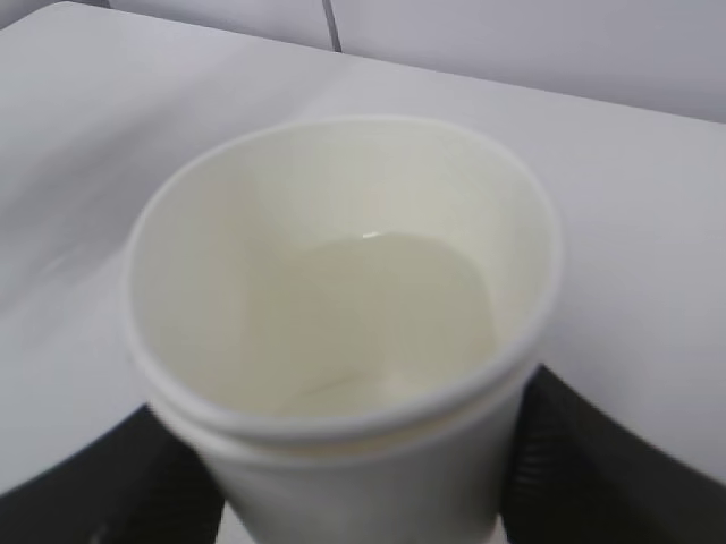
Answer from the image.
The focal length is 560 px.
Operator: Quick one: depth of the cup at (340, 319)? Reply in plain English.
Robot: The z-distance from the camera to the cup at (340, 319) is 13 centimetres.
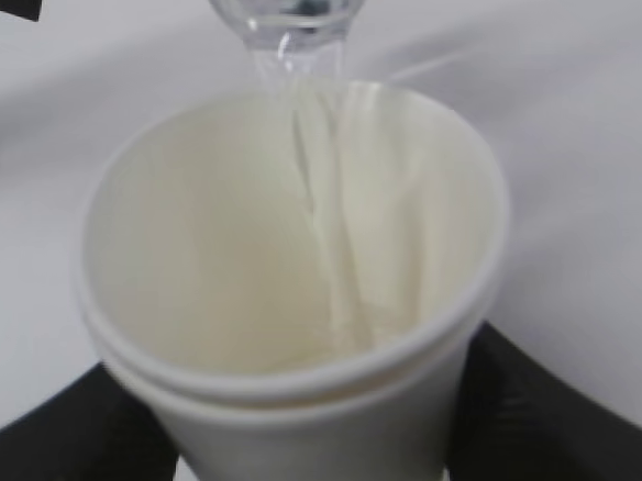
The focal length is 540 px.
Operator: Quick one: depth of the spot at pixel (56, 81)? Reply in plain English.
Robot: The z-distance from the camera to the spot at pixel (56, 81) is 39 centimetres.
